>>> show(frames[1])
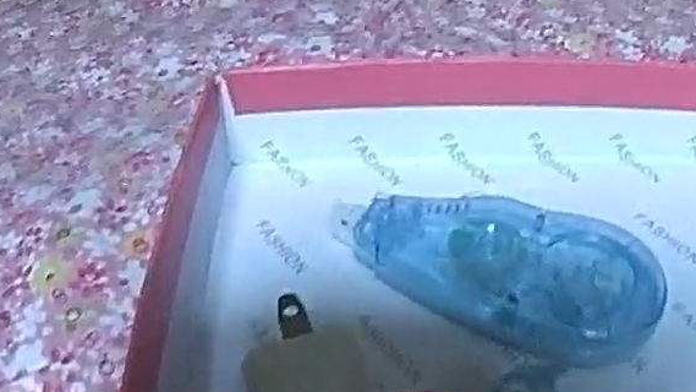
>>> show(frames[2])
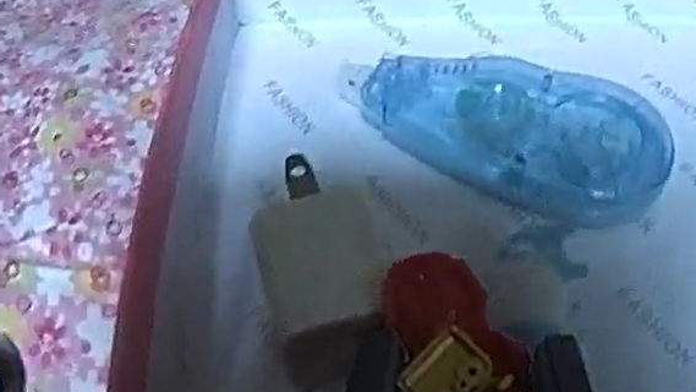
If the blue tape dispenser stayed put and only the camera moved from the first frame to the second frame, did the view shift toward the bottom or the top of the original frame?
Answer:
the bottom
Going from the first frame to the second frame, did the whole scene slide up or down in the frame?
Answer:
up
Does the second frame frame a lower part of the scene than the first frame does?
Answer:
yes
